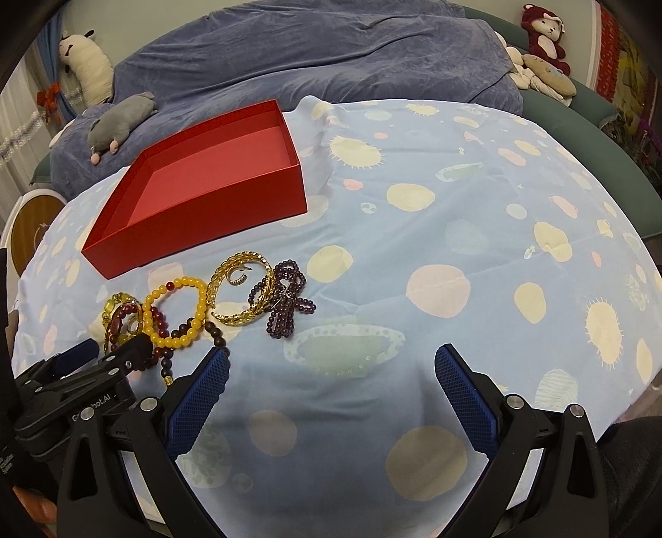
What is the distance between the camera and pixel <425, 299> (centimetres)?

16.6 cm

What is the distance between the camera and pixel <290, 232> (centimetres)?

20.9 cm

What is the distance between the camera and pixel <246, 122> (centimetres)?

33.3 cm

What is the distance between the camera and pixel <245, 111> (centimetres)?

31.7 cm

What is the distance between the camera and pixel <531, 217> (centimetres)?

20.2 cm

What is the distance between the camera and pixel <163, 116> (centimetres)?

78.3 cm

